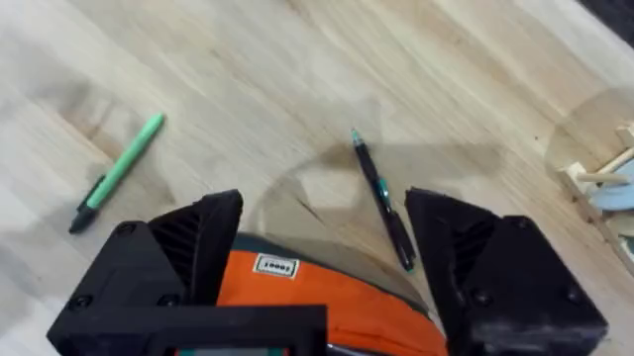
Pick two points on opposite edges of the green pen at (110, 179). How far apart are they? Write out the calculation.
Actual span: about 14.6 cm
Endpoints: (72, 232), (158, 114)
Span in the image = sqrt((158 - 72)^2 + (232 - 114)^2) = 146 px
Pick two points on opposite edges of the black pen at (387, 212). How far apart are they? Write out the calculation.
Actual span: about 14.5 cm
Endpoints: (352, 130), (412, 269)
Span in the image = sqrt((412 - 352)^2 + (269 - 130)^2) = 151 px
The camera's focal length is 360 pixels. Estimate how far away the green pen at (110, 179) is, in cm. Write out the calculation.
Depth = focal length * actual span / span in the image = 360 * 14.6 / 146 = 36.0 cm
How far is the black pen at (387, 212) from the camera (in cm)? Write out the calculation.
Depth = focal length * actual span / span in the image = 360 * 14.5 / 151 = 34.6 cm
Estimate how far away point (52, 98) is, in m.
0.361
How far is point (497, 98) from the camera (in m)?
0.346
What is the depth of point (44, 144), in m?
0.362
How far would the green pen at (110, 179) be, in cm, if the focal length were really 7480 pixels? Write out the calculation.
Depth = focal length * actual span / span in the image = 7480 * 14.6 / 146 = 748.0 cm
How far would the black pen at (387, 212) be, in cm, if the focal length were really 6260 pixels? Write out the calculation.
Depth = focal length * actual span / span in the image = 6260 * 14.5 / 151 = 601.1 cm
